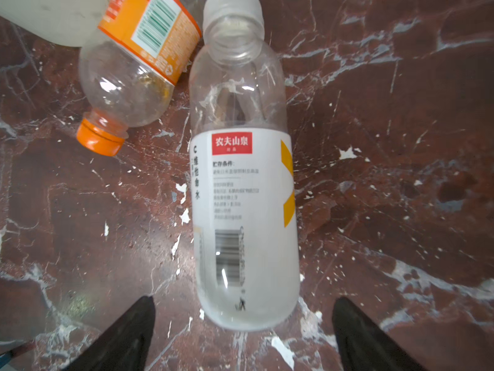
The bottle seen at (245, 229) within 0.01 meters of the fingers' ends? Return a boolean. false
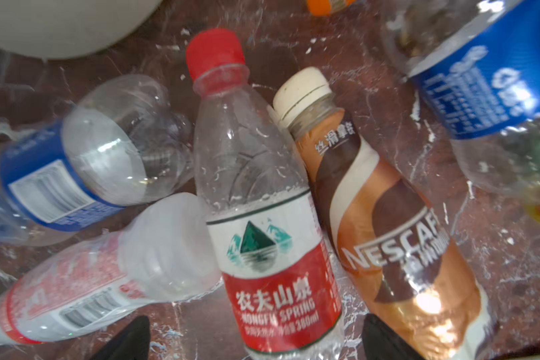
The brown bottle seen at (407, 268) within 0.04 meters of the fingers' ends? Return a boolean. false
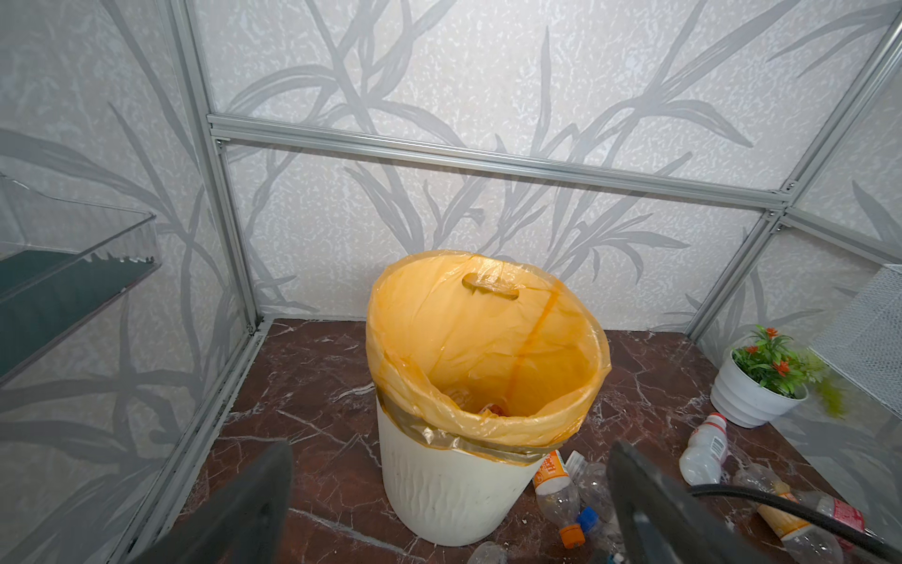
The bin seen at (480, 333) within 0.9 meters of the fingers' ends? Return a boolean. true
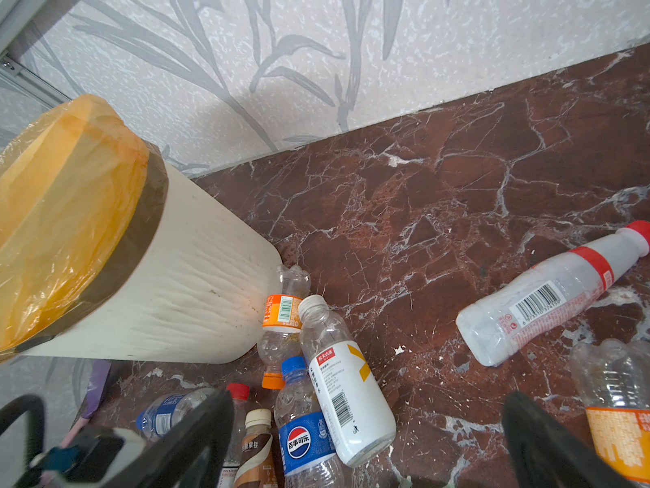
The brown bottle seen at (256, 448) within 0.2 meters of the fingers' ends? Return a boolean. false
